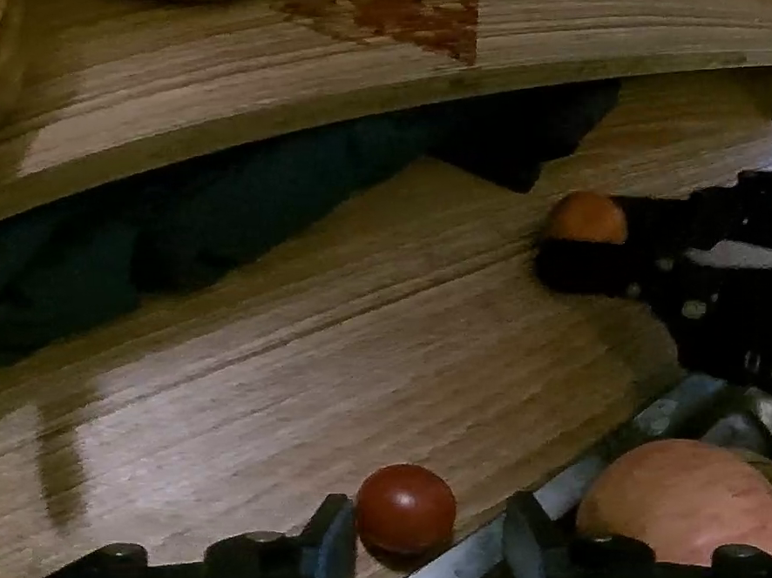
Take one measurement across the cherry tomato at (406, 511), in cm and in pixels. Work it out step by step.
Real size ≈ 2.3 cm
Endpoints: (406, 464), (406, 554)
Apparent size = 554 - 464 = 90 px
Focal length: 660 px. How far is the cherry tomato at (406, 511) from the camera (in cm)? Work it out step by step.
Distance from the camera = focal length * real size / apparent size = 660 * 2.3 / 90 = 16.9 cm
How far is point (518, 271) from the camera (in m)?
0.23
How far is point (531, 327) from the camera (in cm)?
21.7
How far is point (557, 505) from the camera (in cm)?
17.4
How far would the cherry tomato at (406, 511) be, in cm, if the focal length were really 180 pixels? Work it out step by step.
Distance from the camera = focal length * real size / apparent size = 180 * 2.3 / 90 = 4.6 cm
